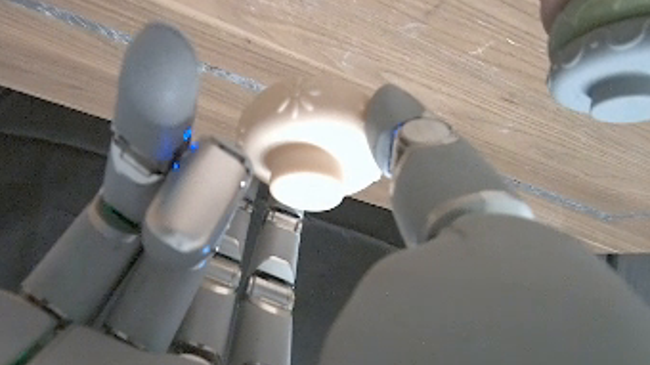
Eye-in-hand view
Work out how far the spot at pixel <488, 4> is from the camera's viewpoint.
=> about 32.6 cm
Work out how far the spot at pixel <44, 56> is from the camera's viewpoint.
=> about 44.7 cm
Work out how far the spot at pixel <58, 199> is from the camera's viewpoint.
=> about 55.9 cm
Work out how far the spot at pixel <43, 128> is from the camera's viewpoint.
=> about 56.2 cm
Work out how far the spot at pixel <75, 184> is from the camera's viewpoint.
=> about 57.3 cm
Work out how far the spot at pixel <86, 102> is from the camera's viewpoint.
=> about 55.0 cm
